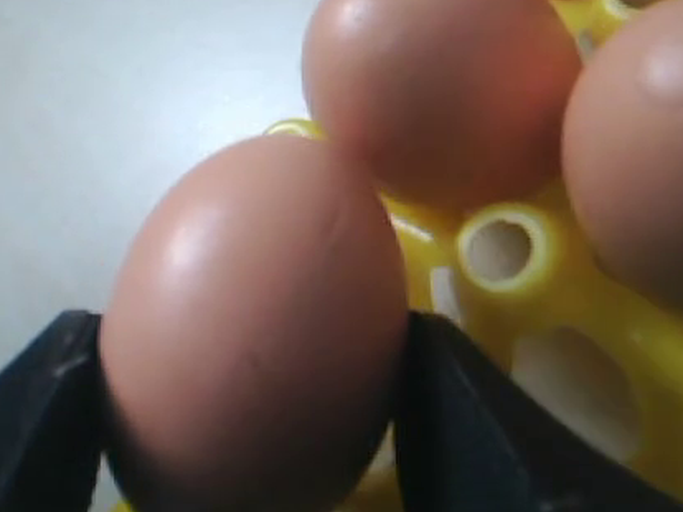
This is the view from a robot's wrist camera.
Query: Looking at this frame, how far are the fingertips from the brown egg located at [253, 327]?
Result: 29 mm
